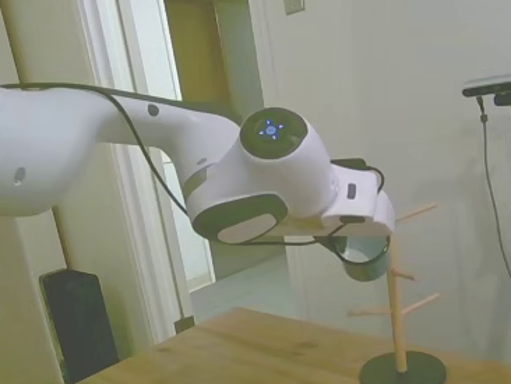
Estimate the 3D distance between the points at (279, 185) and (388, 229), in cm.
20.2
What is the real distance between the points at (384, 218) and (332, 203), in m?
0.08
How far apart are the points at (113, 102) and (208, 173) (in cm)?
11.9
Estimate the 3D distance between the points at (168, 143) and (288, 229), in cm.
21.3
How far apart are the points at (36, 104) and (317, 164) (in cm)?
27.4
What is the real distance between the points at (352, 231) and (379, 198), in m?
0.07
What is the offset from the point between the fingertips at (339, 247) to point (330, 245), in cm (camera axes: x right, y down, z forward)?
-1.7, -0.4, -4.0
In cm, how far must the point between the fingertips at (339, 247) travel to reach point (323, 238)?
7.2
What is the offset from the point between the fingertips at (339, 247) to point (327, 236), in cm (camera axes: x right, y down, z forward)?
-2.1, -1.7, -7.2
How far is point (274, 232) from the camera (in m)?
0.80
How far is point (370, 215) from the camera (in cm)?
68.1
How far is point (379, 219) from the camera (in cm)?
70.5
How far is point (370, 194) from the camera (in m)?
0.69
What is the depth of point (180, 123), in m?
0.63
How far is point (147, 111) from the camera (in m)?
0.60
